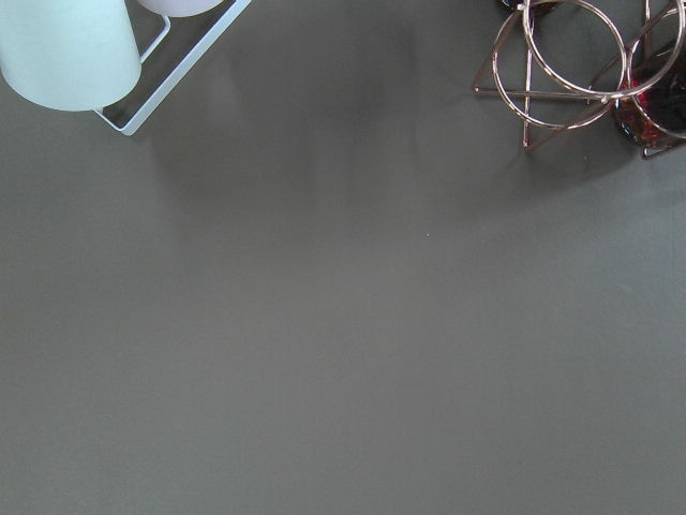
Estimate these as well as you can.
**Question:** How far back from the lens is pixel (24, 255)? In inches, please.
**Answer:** 15 in.

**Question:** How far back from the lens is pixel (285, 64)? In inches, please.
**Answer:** 15 in.

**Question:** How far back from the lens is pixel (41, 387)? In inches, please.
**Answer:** 15 in.

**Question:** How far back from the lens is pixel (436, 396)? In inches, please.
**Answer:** 15 in.

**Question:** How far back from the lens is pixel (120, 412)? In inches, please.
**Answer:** 15 in.

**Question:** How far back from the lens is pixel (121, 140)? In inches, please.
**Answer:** 15 in.

